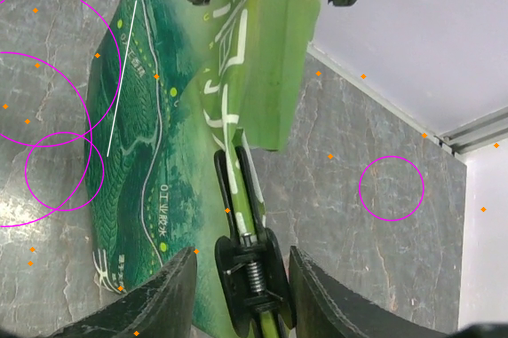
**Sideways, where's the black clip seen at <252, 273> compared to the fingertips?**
4 millimetres right

